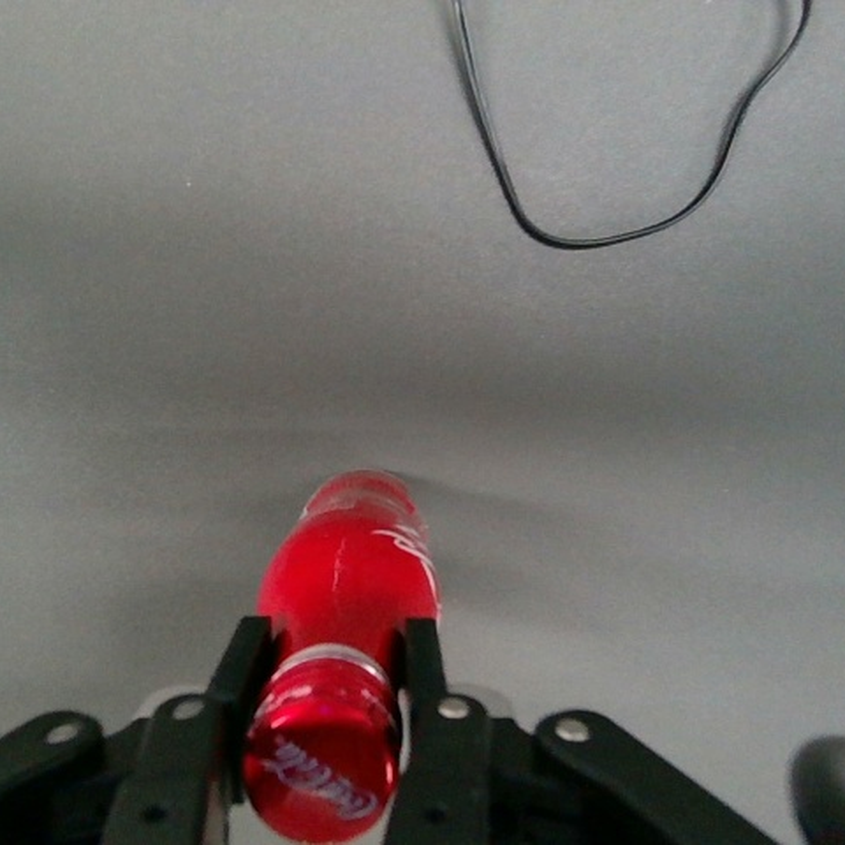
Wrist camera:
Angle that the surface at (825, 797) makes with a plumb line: 89 deg
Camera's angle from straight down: 5 deg
